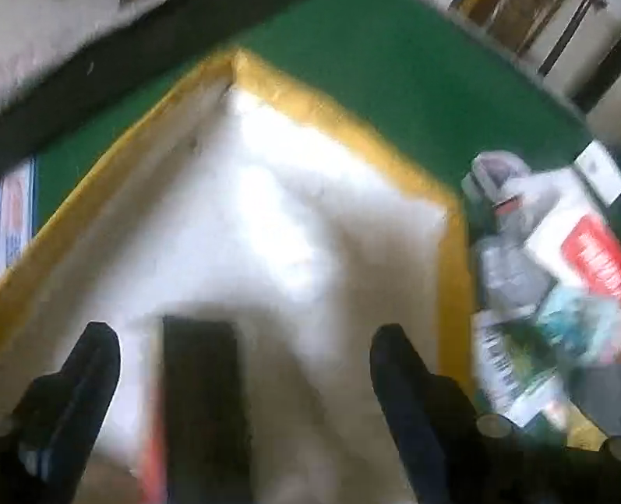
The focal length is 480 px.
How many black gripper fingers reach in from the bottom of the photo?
There are two black gripper fingers.
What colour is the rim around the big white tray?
Yellow
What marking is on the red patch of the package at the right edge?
Blurry white lettering
Determine whether the green table near 390,52 is located at a distance greater than 30 inches from the camera. Return a boolean.
False
